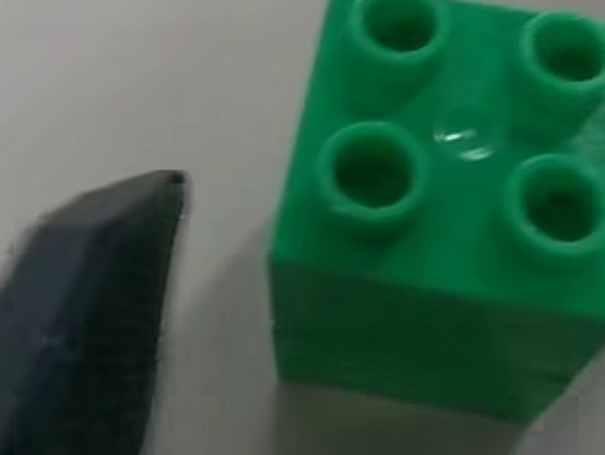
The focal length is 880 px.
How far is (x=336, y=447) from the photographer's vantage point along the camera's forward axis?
10.8 cm

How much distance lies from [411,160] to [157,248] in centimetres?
3.0

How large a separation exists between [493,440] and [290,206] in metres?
0.04

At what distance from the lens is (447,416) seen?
0.360 feet

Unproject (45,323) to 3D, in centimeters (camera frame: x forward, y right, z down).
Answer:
(6.8, -1.9, 0.7)

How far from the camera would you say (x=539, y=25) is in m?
0.09

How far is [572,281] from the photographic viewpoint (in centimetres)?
8.0

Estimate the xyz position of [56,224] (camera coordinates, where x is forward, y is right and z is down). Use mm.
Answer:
(82, -23, 0)

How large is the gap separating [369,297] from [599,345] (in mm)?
23

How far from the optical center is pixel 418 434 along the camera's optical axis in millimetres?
109

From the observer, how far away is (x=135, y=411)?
85 millimetres

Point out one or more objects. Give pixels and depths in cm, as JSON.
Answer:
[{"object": "green cube", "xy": [455, 199], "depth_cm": 8.4}]

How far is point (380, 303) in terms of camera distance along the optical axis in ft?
0.28

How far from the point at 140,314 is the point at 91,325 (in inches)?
0.60

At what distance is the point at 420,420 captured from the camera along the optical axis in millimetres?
110
